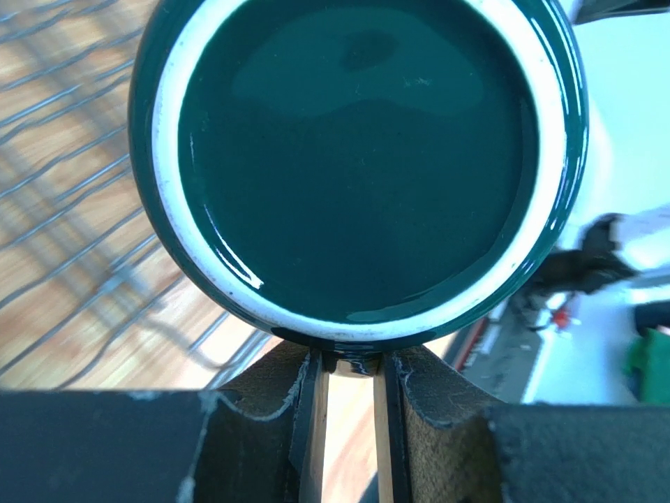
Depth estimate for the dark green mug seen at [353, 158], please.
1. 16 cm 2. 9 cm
2
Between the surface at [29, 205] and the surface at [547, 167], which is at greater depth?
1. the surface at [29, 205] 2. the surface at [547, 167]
1
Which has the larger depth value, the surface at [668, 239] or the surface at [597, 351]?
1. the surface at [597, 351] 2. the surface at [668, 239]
1
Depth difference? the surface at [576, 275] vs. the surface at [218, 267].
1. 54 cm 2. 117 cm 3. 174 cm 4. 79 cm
1
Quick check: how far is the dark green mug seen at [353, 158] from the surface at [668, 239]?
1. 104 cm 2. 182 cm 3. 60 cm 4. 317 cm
3
